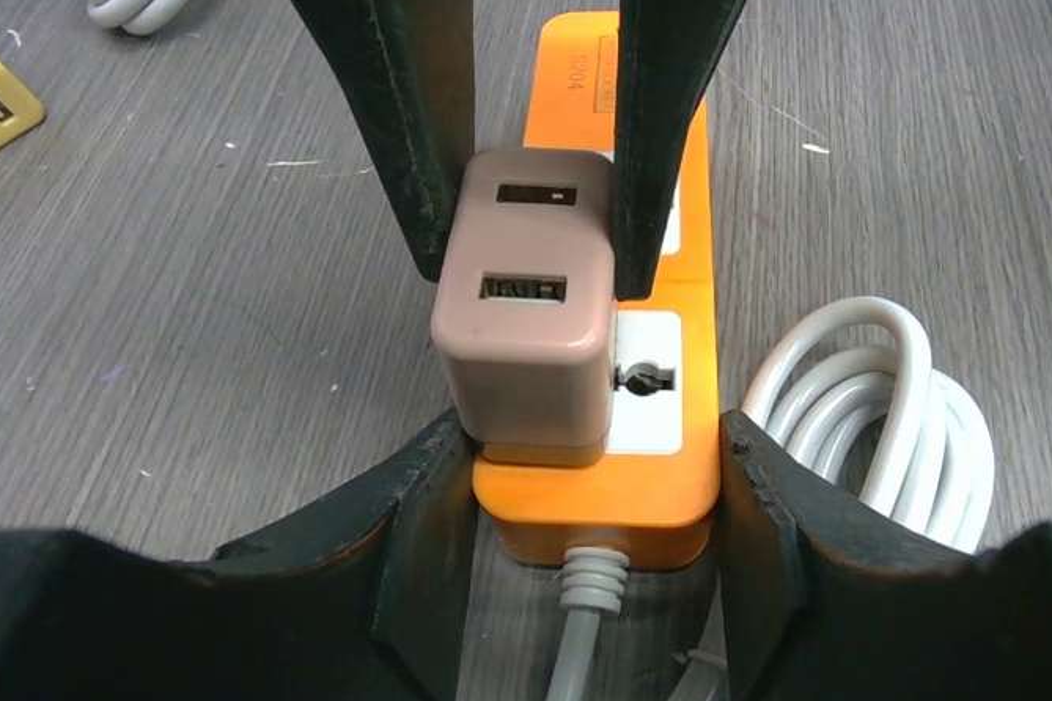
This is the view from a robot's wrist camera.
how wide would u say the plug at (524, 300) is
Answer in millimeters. approximately 26 mm
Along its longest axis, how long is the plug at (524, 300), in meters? approximately 0.054 m
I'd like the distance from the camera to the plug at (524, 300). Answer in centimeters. approximately 9.7 cm
